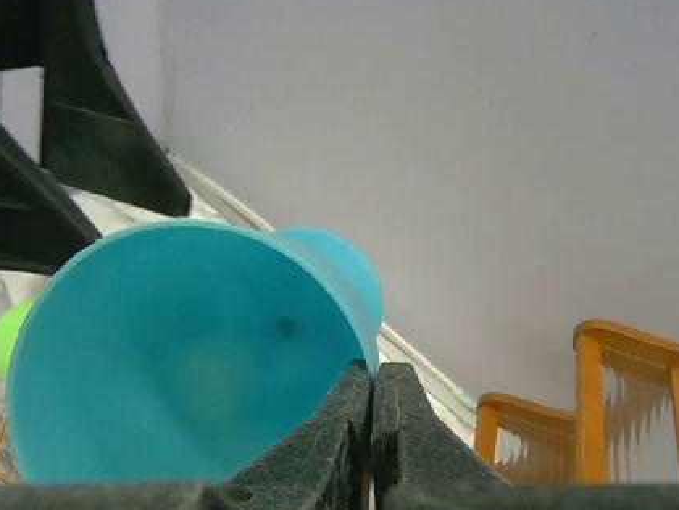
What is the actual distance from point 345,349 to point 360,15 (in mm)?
577

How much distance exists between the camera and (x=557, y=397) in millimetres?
714

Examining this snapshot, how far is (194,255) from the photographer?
0.160 meters

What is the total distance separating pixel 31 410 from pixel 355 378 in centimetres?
7.3

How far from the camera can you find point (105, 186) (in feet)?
1.061

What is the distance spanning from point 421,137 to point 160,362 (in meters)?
0.563

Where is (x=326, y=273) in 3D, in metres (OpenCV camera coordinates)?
(-0.002, 0.004, 0.139)

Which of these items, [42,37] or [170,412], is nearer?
[170,412]

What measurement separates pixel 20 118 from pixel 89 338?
0.822 meters

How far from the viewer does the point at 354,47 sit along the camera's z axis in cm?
71.3

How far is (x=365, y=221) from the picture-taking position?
82.2 centimetres

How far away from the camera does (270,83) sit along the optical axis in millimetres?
838

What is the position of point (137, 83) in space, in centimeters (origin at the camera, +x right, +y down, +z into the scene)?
(-29.1, -24.9, 97.5)

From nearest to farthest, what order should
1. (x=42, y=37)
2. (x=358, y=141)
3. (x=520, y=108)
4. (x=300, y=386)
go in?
(x=300, y=386), (x=42, y=37), (x=520, y=108), (x=358, y=141)

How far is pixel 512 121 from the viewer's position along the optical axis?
61.0 cm

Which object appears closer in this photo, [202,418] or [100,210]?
[202,418]

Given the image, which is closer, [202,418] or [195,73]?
[202,418]

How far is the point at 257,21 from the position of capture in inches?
31.69

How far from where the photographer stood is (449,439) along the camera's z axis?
94 mm

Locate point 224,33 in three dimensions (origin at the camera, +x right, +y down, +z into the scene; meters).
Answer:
(-0.146, -0.286, 0.859)

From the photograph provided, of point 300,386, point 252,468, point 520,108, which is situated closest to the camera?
point 252,468

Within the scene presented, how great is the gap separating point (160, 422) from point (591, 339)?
42.3 centimetres

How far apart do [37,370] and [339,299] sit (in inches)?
2.72
